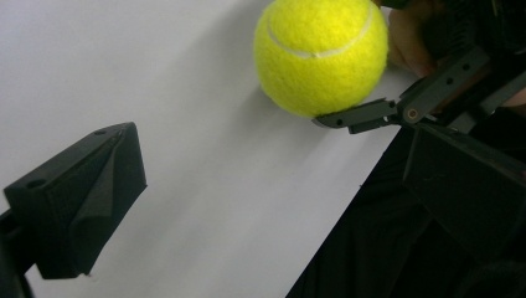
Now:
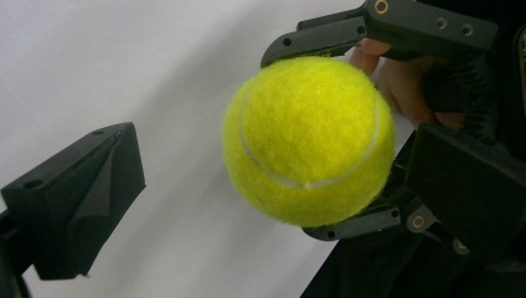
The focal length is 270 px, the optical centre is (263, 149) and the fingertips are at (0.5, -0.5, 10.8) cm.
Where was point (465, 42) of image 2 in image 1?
out of view
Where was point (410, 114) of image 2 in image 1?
[412, 62]
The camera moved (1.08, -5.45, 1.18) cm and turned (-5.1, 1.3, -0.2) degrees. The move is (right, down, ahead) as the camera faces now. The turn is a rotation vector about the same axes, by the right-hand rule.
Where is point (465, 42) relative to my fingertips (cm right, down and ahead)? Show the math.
In image 1: out of view, so can't triangulate
Estimated depth ≈ 10.5 cm
Right of the camera = (x − centre x) × depth / focal length = (465 − 263) × 10.5 / 270 = 7.9 cm
Down from the camera = (y − centre y) × depth / focal length = (42 − 149) × 10.5 / 270 = -4.2 cm
Offset = (right, down, depth) − fingertips = (7.9, -4.2, 10.5) − (0.5, -0.5, 10.8) = (7.4, -3.7, -0.3) cm
Between the fingers? no
